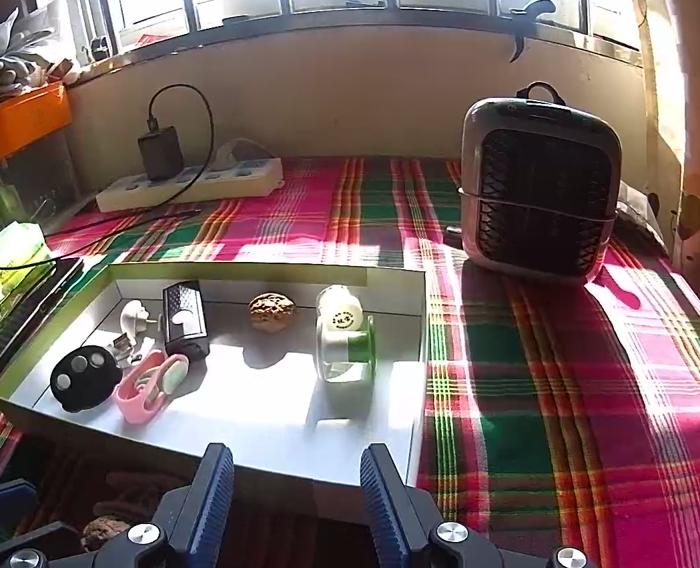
The camera sees the point at (25, 499) at a depth of five inches.
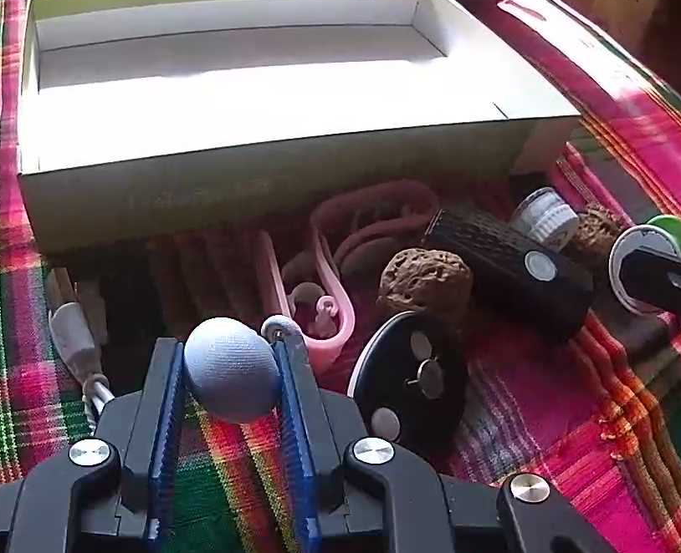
The camera sees the point at (393, 484) at a depth of three inches.
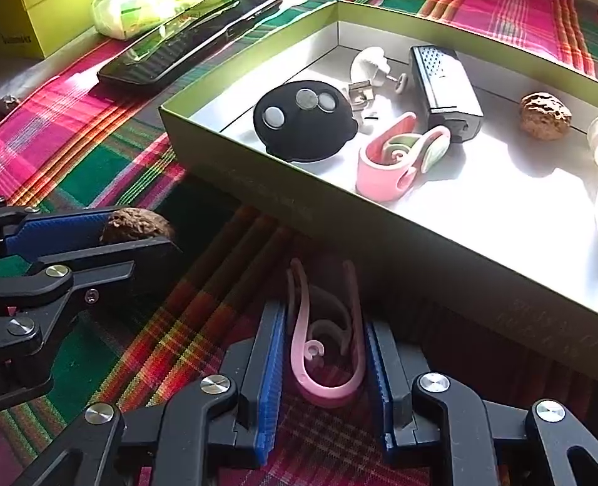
The camera sees the point at (181, 483) at a depth of two inches.
